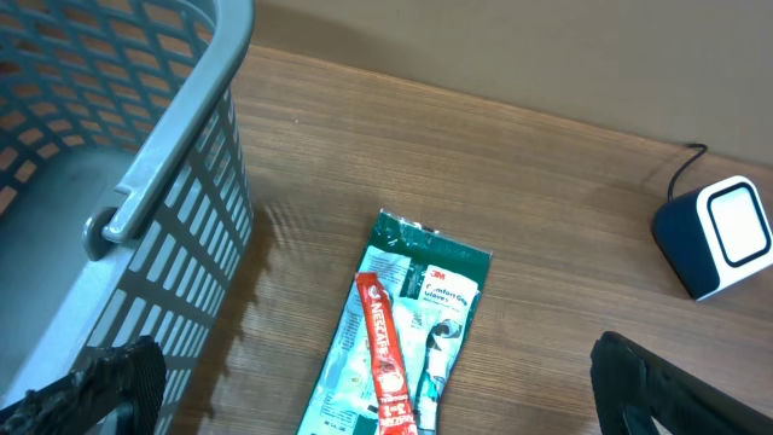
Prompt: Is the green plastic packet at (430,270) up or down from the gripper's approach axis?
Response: Down

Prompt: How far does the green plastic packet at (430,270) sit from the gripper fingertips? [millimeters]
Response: 341 mm

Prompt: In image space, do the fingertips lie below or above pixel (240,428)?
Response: Above

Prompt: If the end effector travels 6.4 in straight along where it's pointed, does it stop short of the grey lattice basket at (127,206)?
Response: No

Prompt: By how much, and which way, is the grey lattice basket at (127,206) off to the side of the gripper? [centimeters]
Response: Left 10.0 cm

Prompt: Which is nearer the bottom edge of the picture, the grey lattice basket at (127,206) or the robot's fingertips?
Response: The robot's fingertips

